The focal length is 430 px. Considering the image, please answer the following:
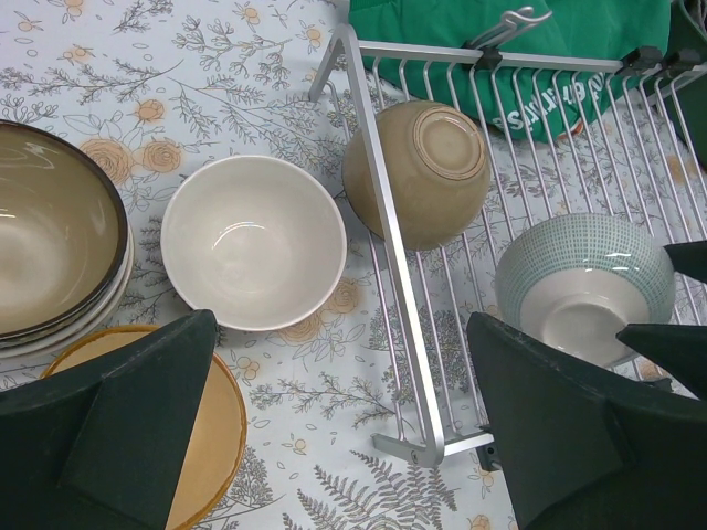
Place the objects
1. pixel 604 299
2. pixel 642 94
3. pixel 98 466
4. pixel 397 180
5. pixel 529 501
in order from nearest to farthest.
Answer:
pixel 98 466, pixel 529 501, pixel 604 299, pixel 397 180, pixel 642 94

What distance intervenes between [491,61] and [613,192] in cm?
22.2

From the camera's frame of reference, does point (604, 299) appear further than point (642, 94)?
No

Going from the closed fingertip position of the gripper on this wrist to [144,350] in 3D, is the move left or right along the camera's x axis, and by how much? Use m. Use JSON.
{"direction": "left", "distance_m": 0.047}

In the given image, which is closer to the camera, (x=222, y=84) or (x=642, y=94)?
(x=222, y=84)

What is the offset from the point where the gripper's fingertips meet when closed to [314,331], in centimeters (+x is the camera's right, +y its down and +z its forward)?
(-2.2, 3.0, 18.4)

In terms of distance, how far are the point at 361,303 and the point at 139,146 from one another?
20.9cm

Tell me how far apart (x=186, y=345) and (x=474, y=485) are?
307mm

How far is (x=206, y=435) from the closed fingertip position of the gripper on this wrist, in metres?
0.14

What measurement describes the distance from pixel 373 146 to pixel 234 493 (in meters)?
0.25

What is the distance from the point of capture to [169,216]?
0.26m

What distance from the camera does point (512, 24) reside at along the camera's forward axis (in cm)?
32.3

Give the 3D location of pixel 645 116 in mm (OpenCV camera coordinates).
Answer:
(363, -184, 517)

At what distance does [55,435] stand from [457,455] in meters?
0.33

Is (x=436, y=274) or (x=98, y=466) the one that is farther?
(x=436, y=274)

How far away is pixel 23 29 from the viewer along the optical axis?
1.048ft

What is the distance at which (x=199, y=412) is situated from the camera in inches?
9.49

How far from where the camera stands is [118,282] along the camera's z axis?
0.739ft

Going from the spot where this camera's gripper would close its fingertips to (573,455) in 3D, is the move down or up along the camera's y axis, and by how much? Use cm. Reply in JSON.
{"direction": "down", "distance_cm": 1.8}

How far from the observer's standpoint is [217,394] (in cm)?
24.5

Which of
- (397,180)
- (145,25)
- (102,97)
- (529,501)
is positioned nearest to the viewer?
(529,501)

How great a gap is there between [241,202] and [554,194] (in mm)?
319

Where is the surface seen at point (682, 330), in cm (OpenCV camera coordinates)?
(17.0, 3.1, 21.6)

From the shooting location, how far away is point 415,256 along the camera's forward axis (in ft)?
1.21

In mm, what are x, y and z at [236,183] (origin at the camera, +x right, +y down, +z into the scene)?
(-73, -58, 294)

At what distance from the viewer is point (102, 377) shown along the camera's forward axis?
8.6 cm

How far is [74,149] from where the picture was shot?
0.732 feet
